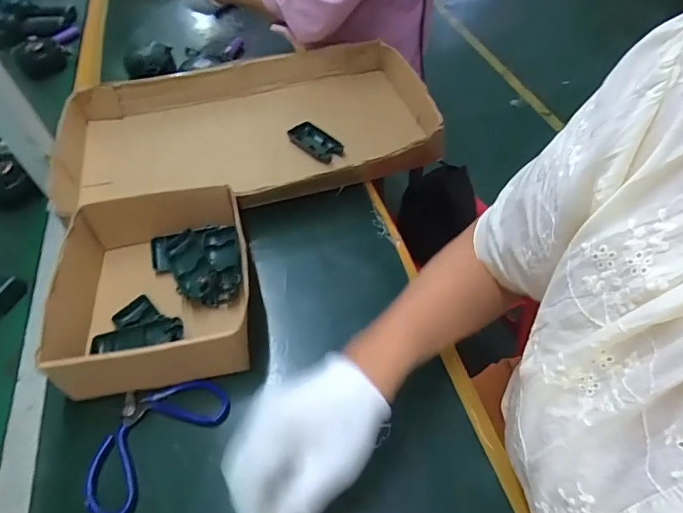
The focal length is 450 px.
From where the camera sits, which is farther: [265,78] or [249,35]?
[249,35]

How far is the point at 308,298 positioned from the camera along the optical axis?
507 millimetres

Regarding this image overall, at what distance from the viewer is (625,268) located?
23.7cm

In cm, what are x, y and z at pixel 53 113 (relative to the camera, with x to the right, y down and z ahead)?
(-54.7, -27.1, 86.0)

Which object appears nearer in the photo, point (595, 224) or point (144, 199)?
point (595, 224)

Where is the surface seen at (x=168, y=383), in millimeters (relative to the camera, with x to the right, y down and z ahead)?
(-167, 123, 430)

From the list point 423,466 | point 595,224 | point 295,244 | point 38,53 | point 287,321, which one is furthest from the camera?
point 38,53

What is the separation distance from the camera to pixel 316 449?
0.29 m

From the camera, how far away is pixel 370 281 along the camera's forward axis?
1.683 ft

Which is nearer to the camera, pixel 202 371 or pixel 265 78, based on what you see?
pixel 202 371

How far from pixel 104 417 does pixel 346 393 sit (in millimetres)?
257

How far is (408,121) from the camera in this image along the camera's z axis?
881 millimetres

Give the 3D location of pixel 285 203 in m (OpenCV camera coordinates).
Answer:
(-0.074, -0.071, 0.602)

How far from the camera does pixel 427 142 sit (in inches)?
23.62

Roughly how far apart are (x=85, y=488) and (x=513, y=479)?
1.185ft

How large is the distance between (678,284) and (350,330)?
0.31 m

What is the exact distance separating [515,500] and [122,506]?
328 mm

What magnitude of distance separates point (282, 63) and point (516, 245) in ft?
1.83

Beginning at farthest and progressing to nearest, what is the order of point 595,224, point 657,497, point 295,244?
point 295,244 > point 595,224 > point 657,497

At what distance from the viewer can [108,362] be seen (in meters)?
0.39

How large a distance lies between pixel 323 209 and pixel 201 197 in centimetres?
15.5

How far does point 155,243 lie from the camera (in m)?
0.53

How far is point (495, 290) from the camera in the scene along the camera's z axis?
1.340ft
